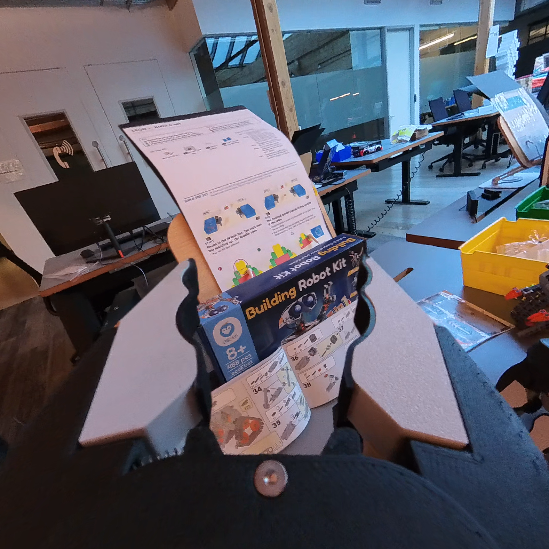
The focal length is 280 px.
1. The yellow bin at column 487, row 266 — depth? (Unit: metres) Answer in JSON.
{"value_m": 0.60}
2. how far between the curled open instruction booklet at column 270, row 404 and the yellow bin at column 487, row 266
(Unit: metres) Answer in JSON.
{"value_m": 0.54}
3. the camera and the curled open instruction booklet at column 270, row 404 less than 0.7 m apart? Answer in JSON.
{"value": true}
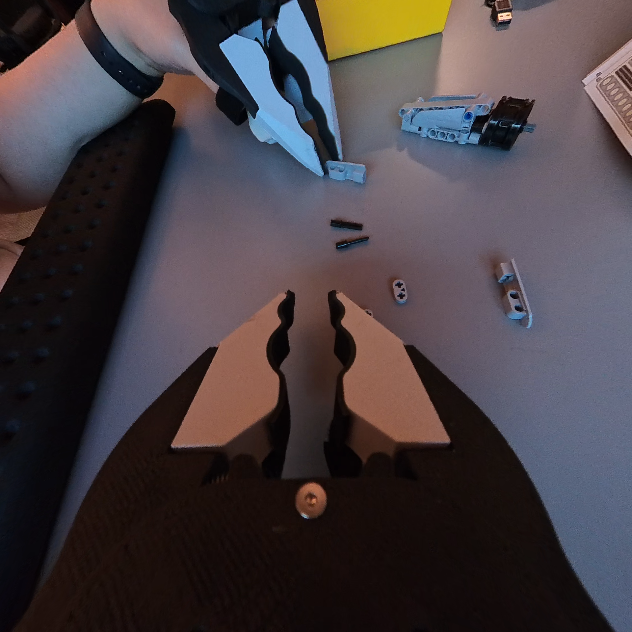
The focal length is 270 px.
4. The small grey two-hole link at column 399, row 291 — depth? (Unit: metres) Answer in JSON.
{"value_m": 0.17}
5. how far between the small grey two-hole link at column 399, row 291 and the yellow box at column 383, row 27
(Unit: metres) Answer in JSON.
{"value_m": 0.30}
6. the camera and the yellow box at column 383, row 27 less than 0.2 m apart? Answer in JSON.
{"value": false}
